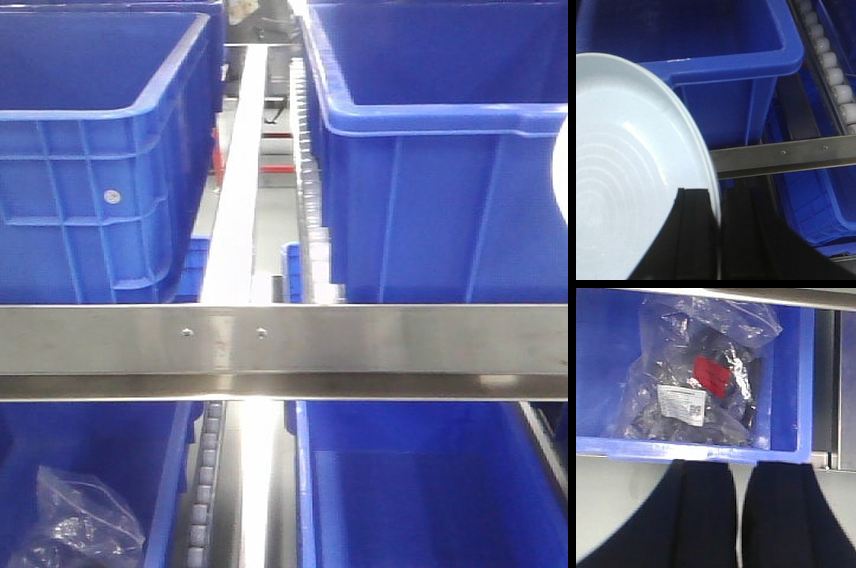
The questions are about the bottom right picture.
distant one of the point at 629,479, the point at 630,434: the point at 629,479
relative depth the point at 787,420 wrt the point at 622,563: 64.4cm
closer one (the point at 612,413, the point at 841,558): the point at 841,558
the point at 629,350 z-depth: 82.6cm
